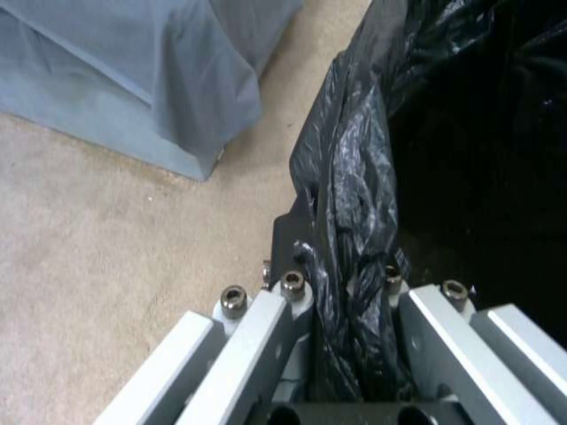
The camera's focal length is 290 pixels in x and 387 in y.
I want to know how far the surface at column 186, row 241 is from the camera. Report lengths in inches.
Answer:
20.1
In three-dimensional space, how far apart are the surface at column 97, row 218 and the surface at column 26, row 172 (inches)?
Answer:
8.7
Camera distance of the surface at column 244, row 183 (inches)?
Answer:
22.0
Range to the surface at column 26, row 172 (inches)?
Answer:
24.2
